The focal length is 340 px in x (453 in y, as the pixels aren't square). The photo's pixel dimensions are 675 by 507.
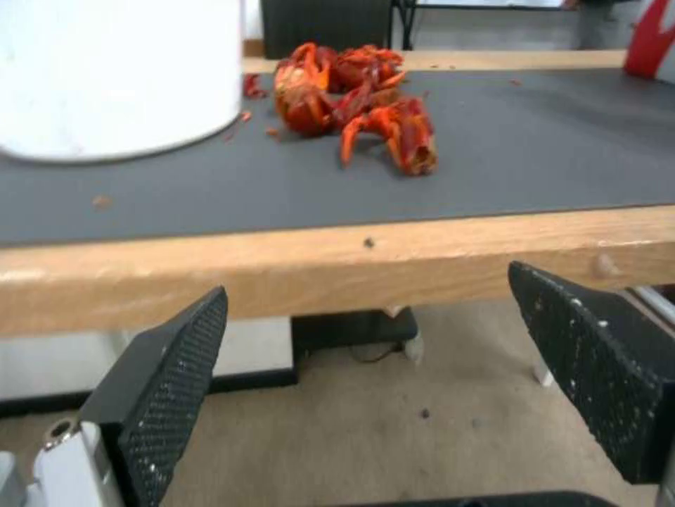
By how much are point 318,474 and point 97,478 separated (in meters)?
0.940

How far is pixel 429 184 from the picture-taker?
208 millimetres

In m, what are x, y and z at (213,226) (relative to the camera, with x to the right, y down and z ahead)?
(-0.062, -0.012, 0.173)

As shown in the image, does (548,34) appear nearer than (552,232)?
No

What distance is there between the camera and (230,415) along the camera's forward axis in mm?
1039

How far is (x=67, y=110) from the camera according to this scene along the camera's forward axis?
0.211 meters

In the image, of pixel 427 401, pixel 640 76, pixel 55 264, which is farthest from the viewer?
pixel 427 401

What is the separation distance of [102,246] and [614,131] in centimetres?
38.4

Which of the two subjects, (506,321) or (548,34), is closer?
(506,321)

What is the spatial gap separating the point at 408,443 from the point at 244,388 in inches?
20.68

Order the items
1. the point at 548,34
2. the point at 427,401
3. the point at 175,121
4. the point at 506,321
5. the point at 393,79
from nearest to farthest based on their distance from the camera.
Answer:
the point at 175,121, the point at 393,79, the point at 427,401, the point at 506,321, the point at 548,34

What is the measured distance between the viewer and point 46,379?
102.2 centimetres

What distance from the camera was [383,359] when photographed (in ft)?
3.917

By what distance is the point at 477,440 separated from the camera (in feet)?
3.250

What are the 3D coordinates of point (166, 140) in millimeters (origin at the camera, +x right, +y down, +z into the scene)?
(-121, -63, 243)

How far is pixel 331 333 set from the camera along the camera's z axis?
3.881ft

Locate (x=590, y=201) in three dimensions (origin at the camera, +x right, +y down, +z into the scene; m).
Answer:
(0.147, -0.024, 0.195)

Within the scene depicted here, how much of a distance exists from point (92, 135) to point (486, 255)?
24.5 cm

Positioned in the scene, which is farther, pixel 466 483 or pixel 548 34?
pixel 548 34

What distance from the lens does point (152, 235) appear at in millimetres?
166

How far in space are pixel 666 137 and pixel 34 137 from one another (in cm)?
47.4

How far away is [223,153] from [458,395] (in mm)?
1048

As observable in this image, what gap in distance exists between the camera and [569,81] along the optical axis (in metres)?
0.470
